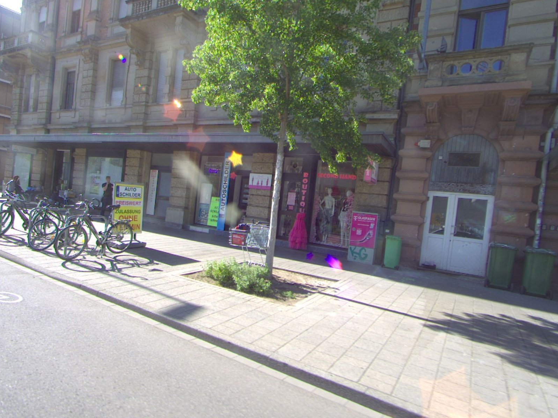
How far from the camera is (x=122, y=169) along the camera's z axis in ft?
52.0

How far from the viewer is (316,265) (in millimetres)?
8787

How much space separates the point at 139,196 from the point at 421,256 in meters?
7.91

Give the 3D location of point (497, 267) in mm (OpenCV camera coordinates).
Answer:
(5132, 1334, 8188)

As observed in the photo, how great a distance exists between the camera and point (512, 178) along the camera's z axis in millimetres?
8709

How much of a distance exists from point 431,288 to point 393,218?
281cm

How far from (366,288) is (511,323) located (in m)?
2.38

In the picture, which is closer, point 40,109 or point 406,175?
point 406,175

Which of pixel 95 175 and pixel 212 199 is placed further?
pixel 95 175

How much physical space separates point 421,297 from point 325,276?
2.01m

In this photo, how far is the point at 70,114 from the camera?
18541mm

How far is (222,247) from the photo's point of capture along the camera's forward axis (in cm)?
1025

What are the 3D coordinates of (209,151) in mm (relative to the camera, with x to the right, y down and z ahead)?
(-2636, -2102, 12942)

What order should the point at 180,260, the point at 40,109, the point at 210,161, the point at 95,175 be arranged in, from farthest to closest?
the point at 40,109 → the point at 95,175 → the point at 210,161 → the point at 180,260

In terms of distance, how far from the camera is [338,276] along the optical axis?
7793mm

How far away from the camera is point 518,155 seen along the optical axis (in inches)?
341

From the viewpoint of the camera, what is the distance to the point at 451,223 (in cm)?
958

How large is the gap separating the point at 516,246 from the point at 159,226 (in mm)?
12060

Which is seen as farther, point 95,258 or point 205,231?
point 205,231

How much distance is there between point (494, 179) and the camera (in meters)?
9.17

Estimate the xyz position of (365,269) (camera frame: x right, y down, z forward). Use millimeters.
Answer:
(2250, 1533, 9013)

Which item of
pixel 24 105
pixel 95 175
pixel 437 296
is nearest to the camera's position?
pixel 437 296

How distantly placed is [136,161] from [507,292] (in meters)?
14.4
